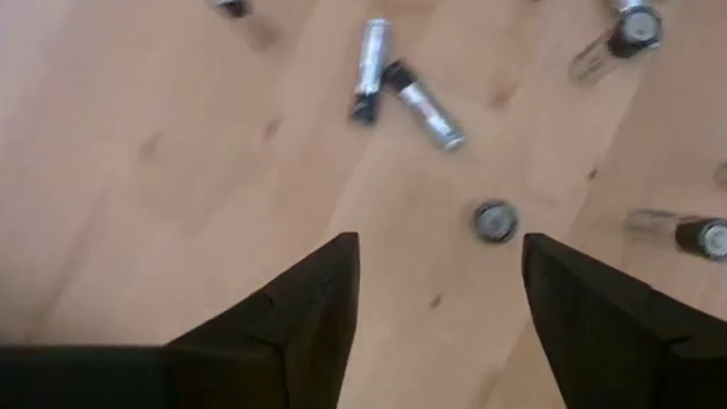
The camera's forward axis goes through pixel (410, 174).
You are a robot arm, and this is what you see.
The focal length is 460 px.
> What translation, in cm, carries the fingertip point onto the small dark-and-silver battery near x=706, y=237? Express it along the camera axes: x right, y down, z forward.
(8.4, 0.1, 3.3)
